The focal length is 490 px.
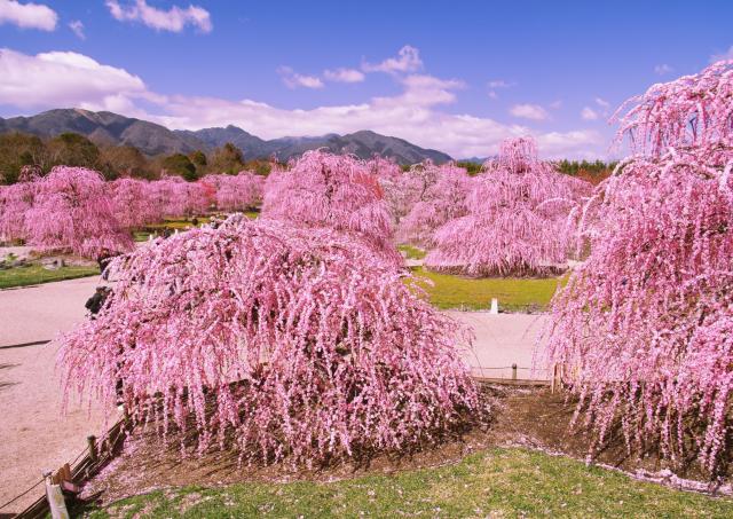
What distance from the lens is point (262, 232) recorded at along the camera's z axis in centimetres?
760

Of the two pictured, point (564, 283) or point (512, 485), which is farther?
point (564, 283)

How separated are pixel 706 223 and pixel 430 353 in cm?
402

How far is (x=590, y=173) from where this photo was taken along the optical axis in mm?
54250

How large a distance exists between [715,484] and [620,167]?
4166mm

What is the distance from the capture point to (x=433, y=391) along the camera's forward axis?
771cm

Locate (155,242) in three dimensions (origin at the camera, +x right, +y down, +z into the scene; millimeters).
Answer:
(-3386, -275, 7797)

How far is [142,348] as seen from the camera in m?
7.05

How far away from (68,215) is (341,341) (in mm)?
25294

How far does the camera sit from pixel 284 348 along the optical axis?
23.2ft

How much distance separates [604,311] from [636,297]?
40.4 inches

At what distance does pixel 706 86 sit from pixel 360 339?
17.6 ft

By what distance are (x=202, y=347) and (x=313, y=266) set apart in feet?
6.65

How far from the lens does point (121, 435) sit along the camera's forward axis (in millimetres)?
8367

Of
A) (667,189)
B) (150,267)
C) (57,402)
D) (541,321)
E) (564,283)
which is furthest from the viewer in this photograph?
(564,283)

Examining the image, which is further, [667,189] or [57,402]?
[57,402]

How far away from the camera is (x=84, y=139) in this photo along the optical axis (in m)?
71.8

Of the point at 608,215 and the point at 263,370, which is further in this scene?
the point at 263,370

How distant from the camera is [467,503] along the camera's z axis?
6.04 metres

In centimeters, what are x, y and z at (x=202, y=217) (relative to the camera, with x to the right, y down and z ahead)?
(-2035, -525, 6025)

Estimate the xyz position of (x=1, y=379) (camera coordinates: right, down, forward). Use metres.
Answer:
(-8.74, 2.88, 11.66)

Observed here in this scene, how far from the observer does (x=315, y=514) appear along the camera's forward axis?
5.94m

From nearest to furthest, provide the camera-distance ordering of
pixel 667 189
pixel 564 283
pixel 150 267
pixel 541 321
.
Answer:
pixel 667 189, pixel 150 267, pixel 541 321, pixel 564 283
